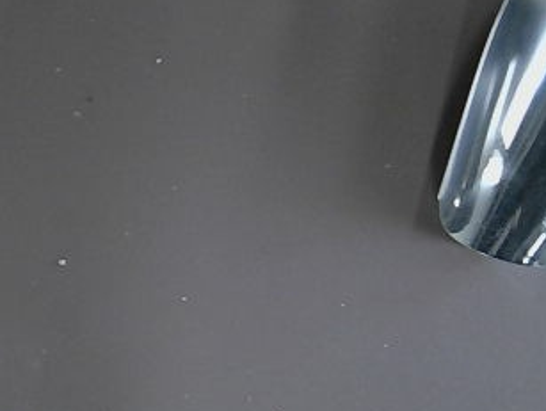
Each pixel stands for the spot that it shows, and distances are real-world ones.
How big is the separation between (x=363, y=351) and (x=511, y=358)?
66 millimetres

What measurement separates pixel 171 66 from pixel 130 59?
0.018 m

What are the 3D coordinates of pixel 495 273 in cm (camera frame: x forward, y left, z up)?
(37.3, -9.8, -3.0)

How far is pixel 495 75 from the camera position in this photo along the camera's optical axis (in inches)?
13.62

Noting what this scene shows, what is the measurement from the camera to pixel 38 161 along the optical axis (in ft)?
1.146

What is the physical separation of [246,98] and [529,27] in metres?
0.119

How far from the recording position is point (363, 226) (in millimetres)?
365

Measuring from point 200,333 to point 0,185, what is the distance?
0.354 ft

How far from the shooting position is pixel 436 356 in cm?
37.2

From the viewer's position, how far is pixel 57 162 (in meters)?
0.350

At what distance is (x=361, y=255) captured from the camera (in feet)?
1.201

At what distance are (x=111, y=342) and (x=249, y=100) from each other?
12.2cm

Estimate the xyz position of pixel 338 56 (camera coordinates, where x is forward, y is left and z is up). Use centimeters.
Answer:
(35.9, -2.8, 6.5)

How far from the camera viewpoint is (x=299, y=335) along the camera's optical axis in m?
0.366

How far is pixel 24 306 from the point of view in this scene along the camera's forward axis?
353 mm

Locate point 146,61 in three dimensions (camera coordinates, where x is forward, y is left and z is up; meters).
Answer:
(0.351, 0.054, 0.062)

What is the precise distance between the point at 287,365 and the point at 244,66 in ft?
0.436

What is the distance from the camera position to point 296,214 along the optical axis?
36.2 cm
